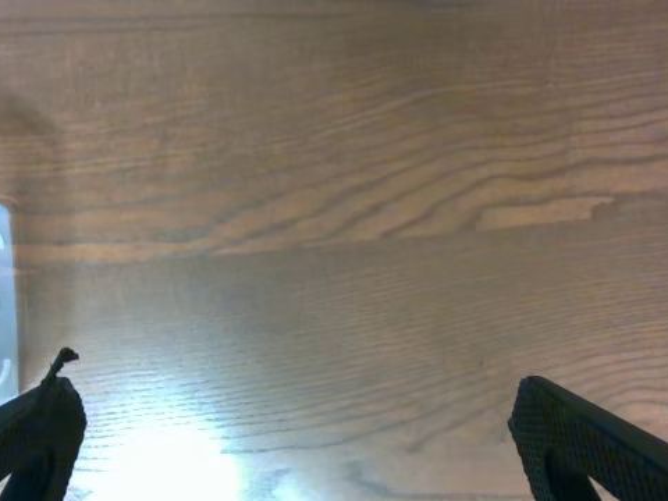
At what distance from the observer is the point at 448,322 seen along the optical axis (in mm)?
388

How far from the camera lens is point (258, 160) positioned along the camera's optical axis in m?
0.37

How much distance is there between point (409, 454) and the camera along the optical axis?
38.2 centimetres

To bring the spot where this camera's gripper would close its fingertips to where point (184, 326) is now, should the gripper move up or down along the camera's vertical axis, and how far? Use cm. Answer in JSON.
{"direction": "down", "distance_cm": 2.8}

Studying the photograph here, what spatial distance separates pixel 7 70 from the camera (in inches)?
13.69

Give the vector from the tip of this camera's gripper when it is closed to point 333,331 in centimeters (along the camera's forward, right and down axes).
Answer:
(28.2, 0.7, 3.3)

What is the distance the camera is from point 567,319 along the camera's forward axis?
0.40m

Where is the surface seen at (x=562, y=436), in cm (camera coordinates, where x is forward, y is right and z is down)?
(8.2, 4.0, 3.2)

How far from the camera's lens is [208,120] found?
0.37 meters

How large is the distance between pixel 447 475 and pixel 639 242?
0.26 metres

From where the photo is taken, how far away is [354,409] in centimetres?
37.7

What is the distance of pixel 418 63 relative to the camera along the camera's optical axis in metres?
0.39

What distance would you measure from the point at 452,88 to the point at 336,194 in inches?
5.31

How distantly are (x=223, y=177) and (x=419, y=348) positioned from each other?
0.22 metres

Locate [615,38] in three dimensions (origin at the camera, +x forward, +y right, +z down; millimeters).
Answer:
(410, 242, -184)

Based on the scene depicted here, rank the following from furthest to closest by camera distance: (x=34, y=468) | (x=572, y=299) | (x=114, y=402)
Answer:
(x=572, y=299), (x=114, y=402), (x=34, y=468)

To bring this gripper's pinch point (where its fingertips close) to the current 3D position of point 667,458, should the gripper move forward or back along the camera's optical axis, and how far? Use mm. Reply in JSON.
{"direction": "back", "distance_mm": 29}

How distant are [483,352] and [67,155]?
15.10 inches

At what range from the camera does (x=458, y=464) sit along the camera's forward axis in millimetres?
387

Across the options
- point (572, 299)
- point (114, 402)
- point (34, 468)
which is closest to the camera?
point (34, 468)

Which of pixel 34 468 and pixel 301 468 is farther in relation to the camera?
pixel 301 468

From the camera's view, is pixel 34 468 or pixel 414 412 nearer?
pixel 34 468

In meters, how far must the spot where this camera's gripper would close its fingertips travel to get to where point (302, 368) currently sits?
0.29

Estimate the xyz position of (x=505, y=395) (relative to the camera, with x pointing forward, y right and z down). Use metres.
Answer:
(0.393, 0.143, 0.122)

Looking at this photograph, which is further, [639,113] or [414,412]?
[639,113]

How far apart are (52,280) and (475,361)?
35.7 centimetres

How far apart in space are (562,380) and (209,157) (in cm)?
35.1
